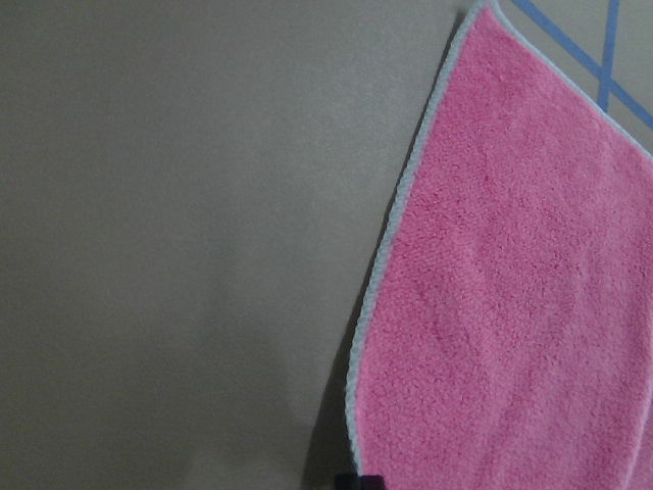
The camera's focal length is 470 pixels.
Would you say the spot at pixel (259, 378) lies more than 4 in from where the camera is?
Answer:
yes
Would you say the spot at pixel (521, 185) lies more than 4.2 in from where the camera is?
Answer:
yes
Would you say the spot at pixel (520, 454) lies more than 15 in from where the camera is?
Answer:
no
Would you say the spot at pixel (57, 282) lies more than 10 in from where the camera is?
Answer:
no
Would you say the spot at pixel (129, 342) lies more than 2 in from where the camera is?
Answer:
yes
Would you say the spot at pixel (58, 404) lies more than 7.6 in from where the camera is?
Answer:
no
